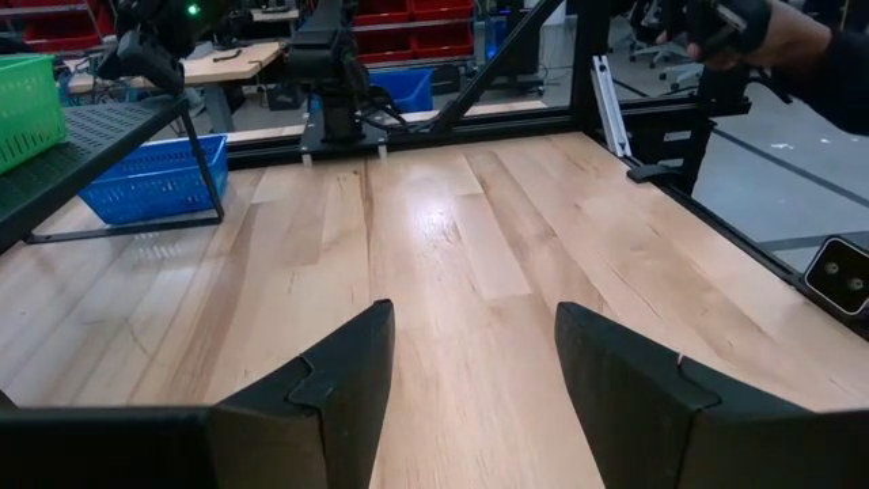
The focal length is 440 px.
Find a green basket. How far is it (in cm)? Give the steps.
Location: (31, 114)
Endpoints: (33, 56), (33, 155)
Apparent size = 155 - 56 = 99 px
True size: about 6.6 cm
Depth = focal length * true size / apparent size = 440 * 6.6 / 99 = 29.3 cm
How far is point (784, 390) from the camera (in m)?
0.269
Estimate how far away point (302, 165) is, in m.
0.630
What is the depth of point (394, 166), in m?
0.605
